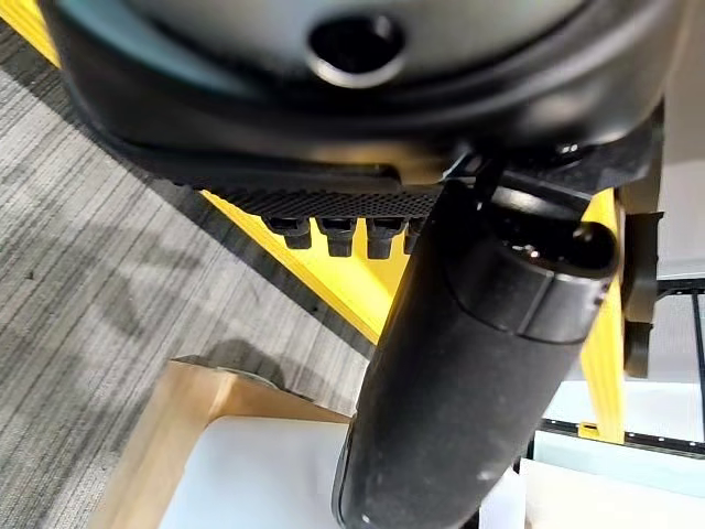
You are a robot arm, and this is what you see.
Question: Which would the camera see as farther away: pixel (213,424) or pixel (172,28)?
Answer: Pixel (213,424)

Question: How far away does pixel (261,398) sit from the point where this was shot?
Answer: Roughly 45.0 centimeters

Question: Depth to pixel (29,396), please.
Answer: Roughly 39.6 centimeters

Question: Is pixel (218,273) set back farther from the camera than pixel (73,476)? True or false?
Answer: True

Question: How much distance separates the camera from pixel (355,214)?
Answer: Roughly 10.3 centimeters

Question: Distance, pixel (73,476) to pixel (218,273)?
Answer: Roughly 32.4 centimeters

